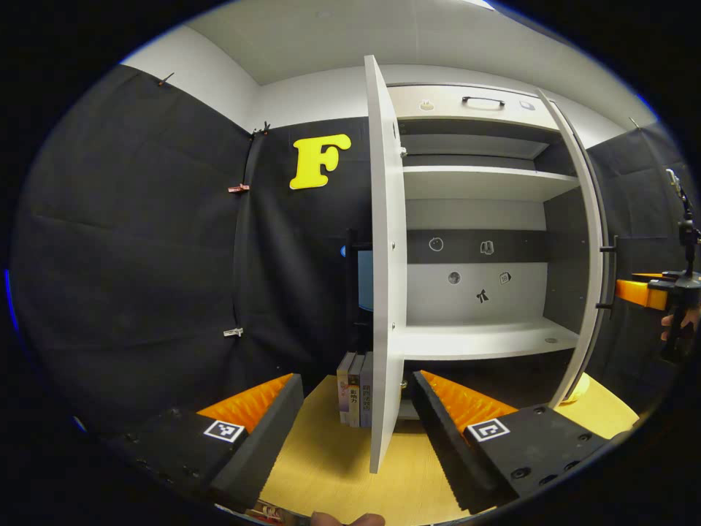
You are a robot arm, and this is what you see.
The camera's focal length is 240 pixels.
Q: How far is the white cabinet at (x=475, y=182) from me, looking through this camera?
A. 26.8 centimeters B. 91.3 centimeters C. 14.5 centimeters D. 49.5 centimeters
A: D. 49.5 centimeters
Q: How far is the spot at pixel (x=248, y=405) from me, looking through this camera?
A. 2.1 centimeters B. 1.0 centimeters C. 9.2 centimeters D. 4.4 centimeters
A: C. 9.2 centimeters
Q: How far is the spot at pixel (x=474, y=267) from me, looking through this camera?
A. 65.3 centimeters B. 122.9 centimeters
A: A. 65.3 centimeters
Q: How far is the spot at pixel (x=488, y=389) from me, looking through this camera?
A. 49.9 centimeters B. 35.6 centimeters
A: A. 49.9 centimeters
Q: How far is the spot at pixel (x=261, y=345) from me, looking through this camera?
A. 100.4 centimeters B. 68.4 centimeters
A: A. 100.4 centimeters
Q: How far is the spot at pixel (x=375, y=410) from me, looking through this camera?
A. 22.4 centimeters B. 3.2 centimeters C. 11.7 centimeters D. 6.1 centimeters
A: A. 22.4 centimeters
